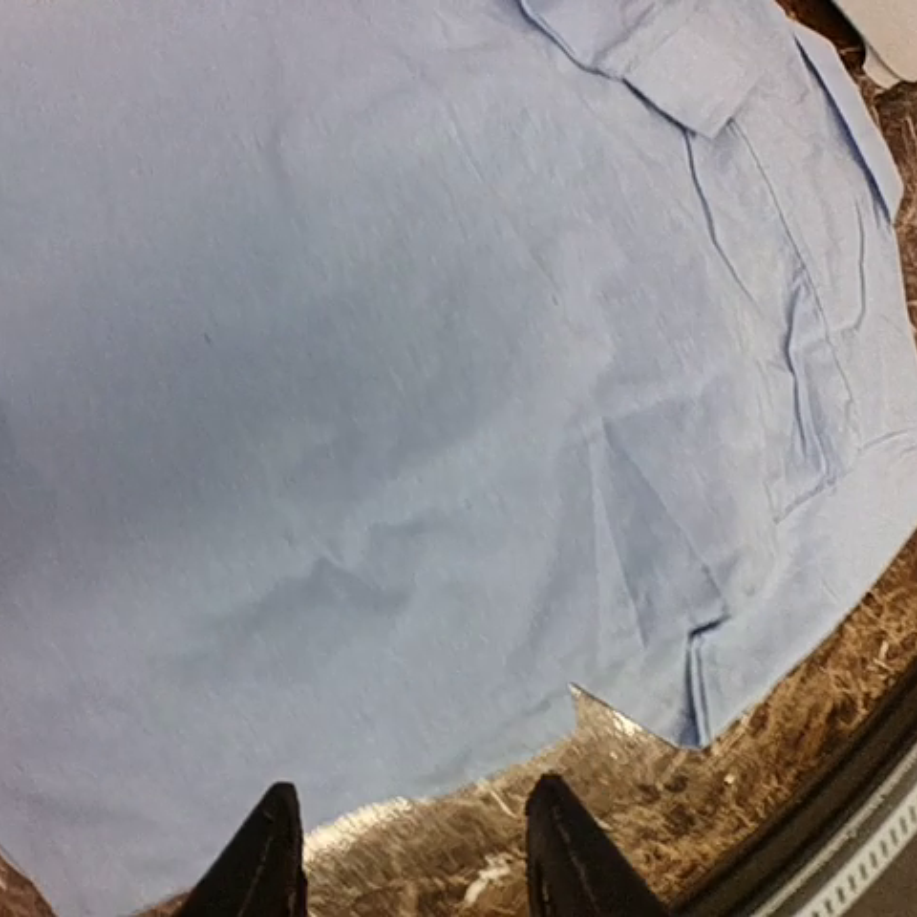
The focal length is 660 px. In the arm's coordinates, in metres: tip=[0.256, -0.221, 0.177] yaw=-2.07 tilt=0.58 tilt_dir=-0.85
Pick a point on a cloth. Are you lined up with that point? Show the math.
Cloth: pixel (314, 383)
Spot straight below the gripper: (325, 648)
Gap right in the image ≈ -0.004 m
Gap up in the image ≈ 0.105 m
Image right, in the arm's axes = (cos(yaw), sin(yaw)) = (cos(-2.07), sin(-2.07)) = (-0.479, -0.878)
Image up, in the arm's axes = (-sin(yaw), cos(yaw)) = (0.878, -0.479)
Move = gap right × image right + gap up × image up = -0.004 × (-0.479, -0.878) + 0.105 × (0.878, -0.479) = (0.094, -0.047) m
Target = tip + move = (0.256, -0.221) + (0.094, -0.047) = (0.350, -0.268) m
Distance to move = √(0.094² + (-0.047)²) = 0.105 m
Lined up (within 0.02 m)? 0.105 ≥ 0.02, so no
